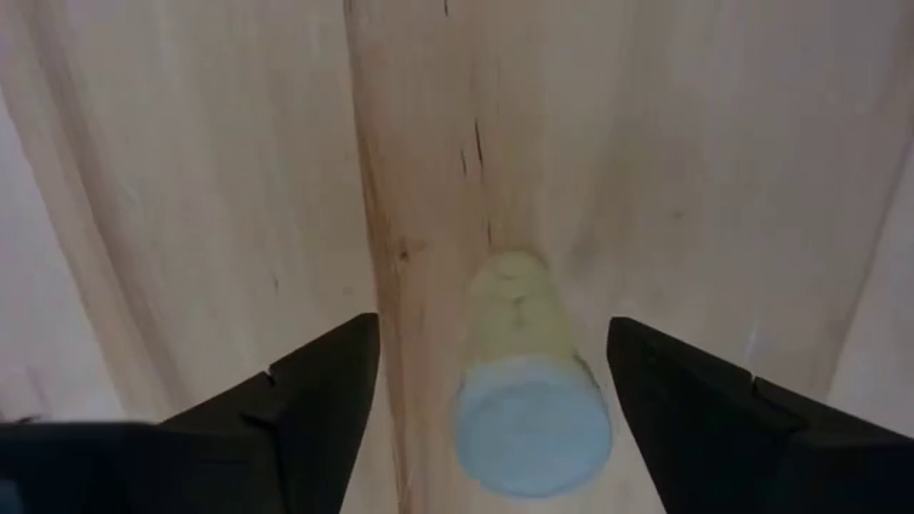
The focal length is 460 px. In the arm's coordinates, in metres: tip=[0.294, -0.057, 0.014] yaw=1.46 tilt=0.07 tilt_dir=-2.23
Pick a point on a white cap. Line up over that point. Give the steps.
White cap: at (523, 386)
Going straight down, the gripper lands at: (503, 342)
Gap right in the picture ≈ 0.002 m
Gap up in the picture ≈ 0.012 m (measured parallel to the ground, though from here the point appears below the landing spot)
Picture right, in the arm's axes = (cos(yaw), sin(yaw)) = (cos(1.46), sin(1.46)) = (0.111, 0.994)
Picture up, in the arm's axes = (-sin(yaw), cos(yaw)) = (-0.994, 0.111)
Move = gap right × picture right + gap up × picture up = 0.002 × (0.111, 0.994) + 0.012 × (-0.994, 0.111) = (-0.012, 0.003) m
New position = tip + move = (0.294, -0.057) + (-0.012, 0.003) = (0.282, -0.054) m
Length of the move = √((-0.012)² + 0.003²) = 0.012 m
Lined up already (within 0.02 m)? 0.012 < 0.02, so yes
